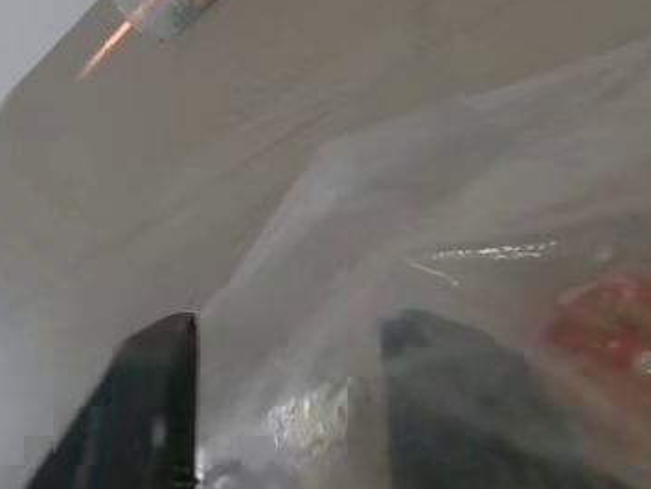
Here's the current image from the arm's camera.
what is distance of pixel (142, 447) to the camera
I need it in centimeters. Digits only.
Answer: 6.8
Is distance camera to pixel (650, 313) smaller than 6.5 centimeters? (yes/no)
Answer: No.
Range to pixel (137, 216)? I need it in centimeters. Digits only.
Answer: 42.1
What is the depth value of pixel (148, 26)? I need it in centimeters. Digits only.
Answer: 49.4
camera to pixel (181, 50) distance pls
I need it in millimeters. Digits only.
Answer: 494
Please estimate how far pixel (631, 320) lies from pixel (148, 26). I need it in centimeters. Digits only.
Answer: 42.9
